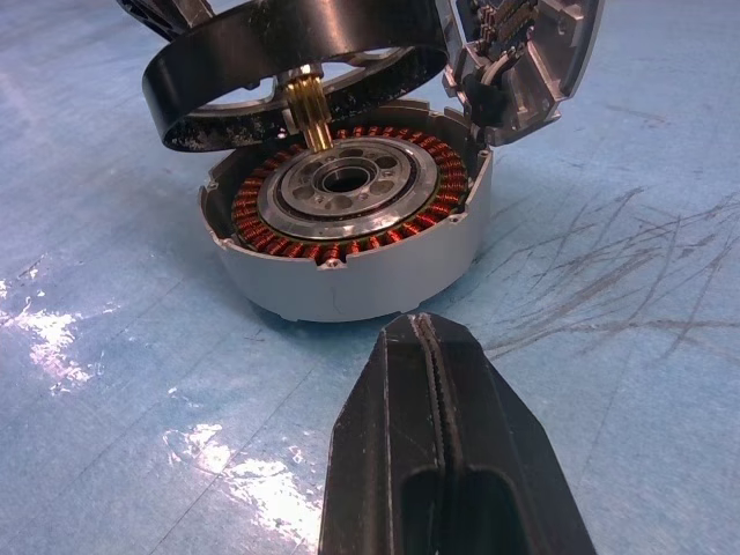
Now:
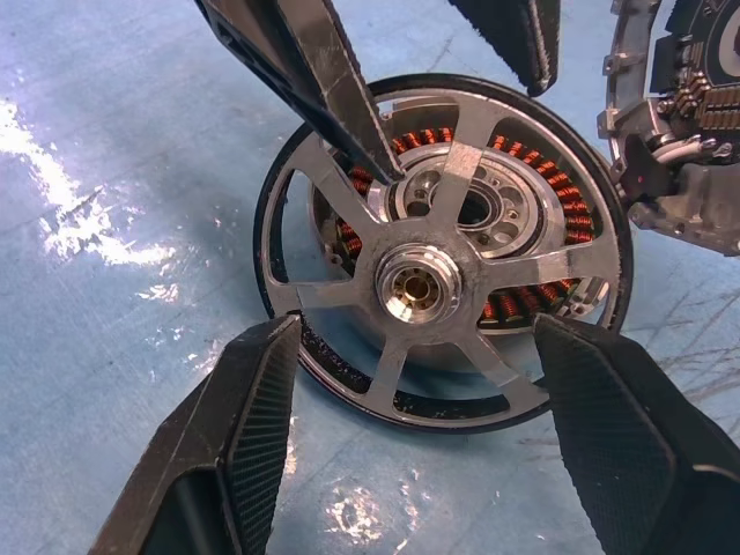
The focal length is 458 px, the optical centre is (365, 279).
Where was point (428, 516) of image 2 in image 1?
hidden
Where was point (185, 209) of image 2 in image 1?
[123, 252]
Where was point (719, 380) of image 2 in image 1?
[630, 262]
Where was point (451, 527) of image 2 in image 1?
hidden
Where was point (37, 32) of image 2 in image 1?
out of view
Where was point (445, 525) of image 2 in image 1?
hidden
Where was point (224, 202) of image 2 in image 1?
[158, 239]
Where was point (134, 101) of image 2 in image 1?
[74, 185]
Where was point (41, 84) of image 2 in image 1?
out of view
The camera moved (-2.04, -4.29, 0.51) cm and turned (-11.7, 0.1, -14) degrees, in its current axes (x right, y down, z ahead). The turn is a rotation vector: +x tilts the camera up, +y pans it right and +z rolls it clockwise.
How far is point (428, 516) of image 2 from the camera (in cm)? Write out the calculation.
In image 1: hidden, so can't triangulate
Depth ~ 11.2 cm
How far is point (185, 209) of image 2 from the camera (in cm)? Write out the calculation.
In image 1: (123, 252)
Lens distortion: small
Corrected for the turn = (123, 252) rotated by (11.7, -0.1, 14) degrees = (137, 95)
Parallax in y = 95 - 209 = -114 px
Pixels from centre = 95 - 279 = -184 px
Depth = (focal length * move down - pixels from centre * move ahead) / parallax = (458 * (-4.29) - (-184) * 0.51) / (-114) = (-1964.82 - (-93.84)) / (-114) = -1870.98 / (-114) = 16.4 cm
